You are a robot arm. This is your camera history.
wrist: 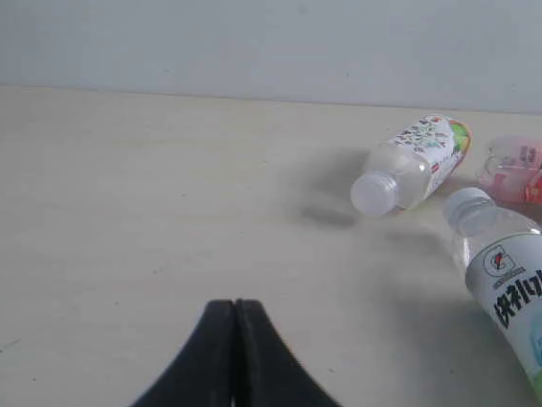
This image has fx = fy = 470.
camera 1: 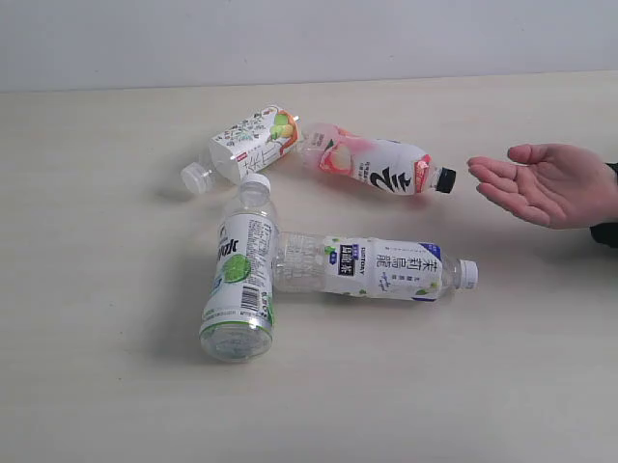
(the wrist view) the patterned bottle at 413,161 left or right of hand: Right
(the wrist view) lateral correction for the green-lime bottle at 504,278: Right
